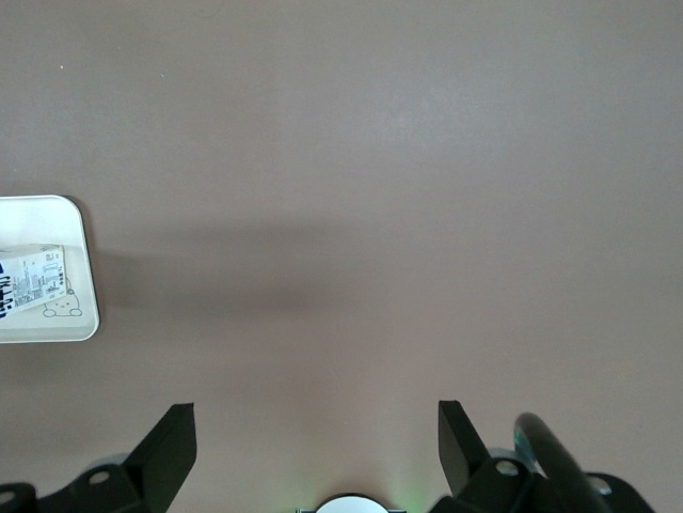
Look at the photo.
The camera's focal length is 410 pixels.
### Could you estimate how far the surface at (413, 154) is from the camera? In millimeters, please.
about 560 mm

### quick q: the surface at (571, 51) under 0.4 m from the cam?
no

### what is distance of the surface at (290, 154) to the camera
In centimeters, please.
about 56 cm

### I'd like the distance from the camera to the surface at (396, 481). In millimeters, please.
about 673 mm

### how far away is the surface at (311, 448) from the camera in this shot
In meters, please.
about 0.66 m

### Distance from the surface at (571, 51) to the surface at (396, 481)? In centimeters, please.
about 68 cm

